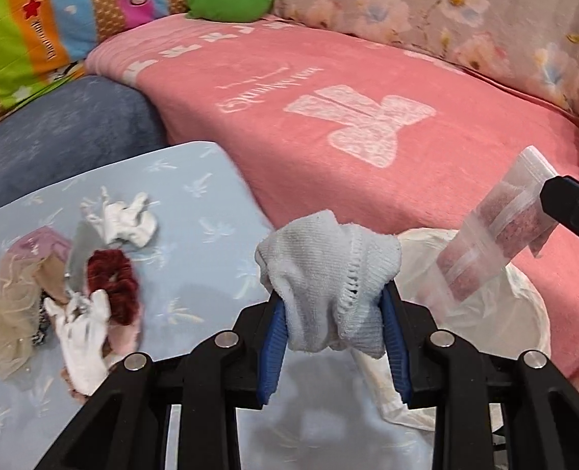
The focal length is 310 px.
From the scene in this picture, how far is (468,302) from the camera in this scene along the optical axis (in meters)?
0.410

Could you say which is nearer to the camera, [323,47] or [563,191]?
[563,191]

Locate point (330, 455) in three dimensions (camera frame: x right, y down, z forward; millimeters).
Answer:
(27, 198, 228)

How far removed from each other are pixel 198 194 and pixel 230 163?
87 millimetres

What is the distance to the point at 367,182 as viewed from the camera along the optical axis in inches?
16.23

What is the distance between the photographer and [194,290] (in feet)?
1.099

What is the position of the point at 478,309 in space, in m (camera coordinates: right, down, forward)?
(0.271, 0.118, 0.392)

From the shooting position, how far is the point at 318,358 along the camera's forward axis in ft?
0.954

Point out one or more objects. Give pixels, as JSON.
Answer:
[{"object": "clear zip pouch", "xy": [498, 234]}]

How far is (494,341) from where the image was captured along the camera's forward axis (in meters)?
0.355

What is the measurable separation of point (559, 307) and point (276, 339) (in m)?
0.427

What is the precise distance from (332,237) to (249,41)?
87.9 cm

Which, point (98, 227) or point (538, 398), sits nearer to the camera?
point (538, 398)

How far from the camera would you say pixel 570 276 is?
301 mm

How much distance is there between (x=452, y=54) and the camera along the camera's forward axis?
0.742 meters

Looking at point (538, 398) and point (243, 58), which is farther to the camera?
point (243, 58)

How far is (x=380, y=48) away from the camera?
79.9cm

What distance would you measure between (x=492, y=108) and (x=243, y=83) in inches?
22.79
